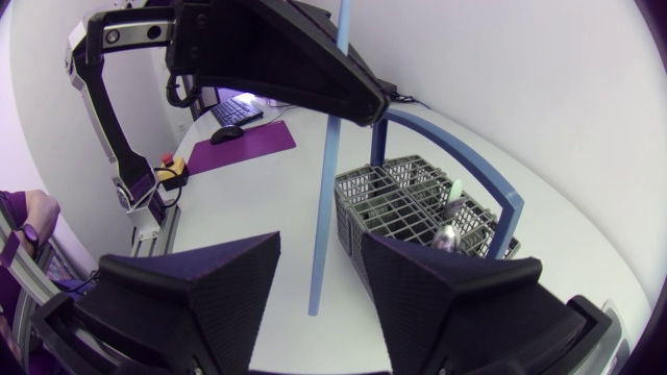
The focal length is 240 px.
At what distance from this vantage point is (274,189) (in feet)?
1.698

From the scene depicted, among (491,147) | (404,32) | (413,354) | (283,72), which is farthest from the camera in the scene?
(404,32)

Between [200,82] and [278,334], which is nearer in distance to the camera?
[200,82]

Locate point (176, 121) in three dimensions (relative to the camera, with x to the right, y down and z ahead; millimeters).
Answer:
(-1803, -664, 2450)

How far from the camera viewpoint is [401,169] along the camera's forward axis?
346 millimetres

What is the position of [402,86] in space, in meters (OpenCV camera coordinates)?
(0.364, -0.410, 1.001)

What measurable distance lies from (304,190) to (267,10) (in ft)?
1.459

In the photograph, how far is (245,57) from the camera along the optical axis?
8.8cm

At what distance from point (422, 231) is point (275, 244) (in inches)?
6.52

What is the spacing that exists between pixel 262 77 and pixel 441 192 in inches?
10.18

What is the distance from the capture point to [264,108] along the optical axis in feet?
3.375

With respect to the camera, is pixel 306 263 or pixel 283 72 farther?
pixel 306 263

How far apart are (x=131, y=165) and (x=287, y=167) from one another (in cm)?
36.7

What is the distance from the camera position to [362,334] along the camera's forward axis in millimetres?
243

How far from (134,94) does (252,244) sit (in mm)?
2490

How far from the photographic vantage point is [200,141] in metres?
0.811

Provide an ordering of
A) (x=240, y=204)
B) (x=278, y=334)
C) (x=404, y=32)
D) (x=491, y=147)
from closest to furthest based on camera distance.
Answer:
(x=278, y=334) → (x=240, y=204) → (x=491, y=147) → (x=404, y=32)

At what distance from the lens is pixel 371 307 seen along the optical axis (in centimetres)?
27.4

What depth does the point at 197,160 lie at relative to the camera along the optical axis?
67.9 cm

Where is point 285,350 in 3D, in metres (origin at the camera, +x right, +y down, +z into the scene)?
(-0.048, 0.217, 0.232)

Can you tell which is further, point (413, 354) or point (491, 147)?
point (491, 147)

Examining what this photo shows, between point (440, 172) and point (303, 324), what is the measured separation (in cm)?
27.5

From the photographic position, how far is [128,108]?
4.999 ft
